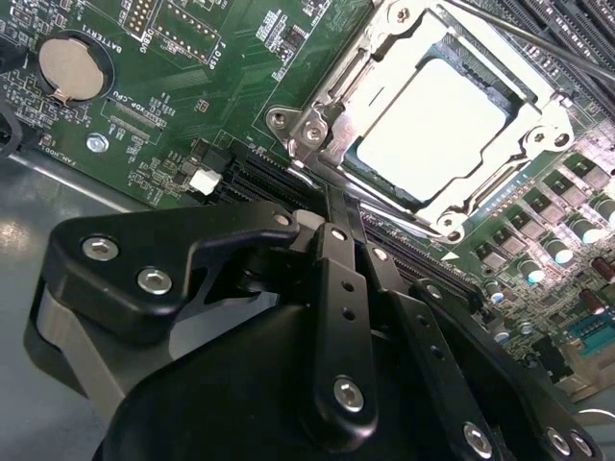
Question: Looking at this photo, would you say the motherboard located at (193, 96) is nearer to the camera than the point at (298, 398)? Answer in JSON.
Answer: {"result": false}

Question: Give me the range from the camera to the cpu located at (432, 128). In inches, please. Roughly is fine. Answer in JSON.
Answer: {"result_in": 5}

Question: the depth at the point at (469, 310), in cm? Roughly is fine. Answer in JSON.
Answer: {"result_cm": 19}

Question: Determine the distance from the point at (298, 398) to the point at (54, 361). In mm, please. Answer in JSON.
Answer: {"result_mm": 52}

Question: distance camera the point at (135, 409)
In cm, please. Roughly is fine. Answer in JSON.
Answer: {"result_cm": 5}

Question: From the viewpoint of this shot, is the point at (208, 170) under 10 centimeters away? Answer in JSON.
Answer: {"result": false}

